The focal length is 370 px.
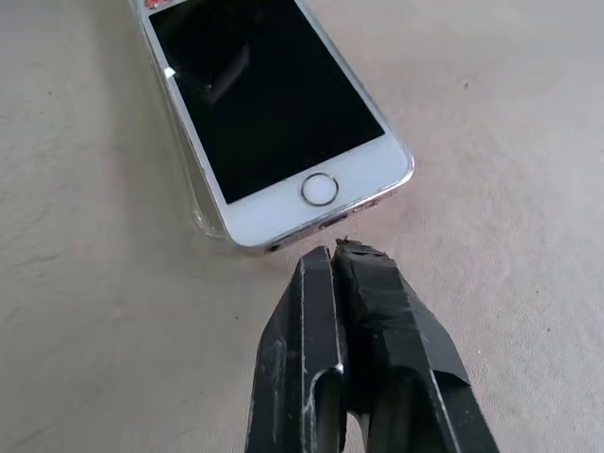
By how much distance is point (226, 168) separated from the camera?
0.111 m

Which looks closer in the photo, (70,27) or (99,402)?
(99,402)

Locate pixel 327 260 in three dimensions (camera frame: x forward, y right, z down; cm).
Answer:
(8.2, 0.7, 0.8)

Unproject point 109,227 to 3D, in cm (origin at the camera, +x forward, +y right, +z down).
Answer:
(11.4, -5.8, 0.0)

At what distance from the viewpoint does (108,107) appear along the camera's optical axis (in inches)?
5.11

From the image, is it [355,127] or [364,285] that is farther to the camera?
[355,127]

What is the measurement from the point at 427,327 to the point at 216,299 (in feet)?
0.207

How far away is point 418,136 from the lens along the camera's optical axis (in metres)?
0.131

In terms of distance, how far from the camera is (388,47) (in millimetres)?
147

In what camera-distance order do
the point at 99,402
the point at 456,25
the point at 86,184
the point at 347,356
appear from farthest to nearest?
the point at 456,25 → the point at 86,184 → the point at 99,402 → the point at 347,356

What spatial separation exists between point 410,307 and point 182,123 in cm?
9.1

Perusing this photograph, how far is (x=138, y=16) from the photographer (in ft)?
0.467

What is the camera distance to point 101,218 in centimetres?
11.5

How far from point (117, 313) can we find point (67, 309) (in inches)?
0.57

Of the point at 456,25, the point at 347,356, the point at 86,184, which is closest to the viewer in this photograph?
the point at 347,356

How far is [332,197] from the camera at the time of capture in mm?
106

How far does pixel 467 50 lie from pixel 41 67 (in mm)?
164

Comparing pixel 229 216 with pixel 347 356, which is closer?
pixel 347 356

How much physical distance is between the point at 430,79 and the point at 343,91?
44 mm

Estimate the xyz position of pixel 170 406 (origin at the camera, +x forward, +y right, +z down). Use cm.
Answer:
(9.6, -3.3, 4.7)

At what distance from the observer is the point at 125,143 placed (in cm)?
12.5

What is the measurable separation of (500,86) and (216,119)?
108 mm

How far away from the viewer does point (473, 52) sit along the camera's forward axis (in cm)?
14.7
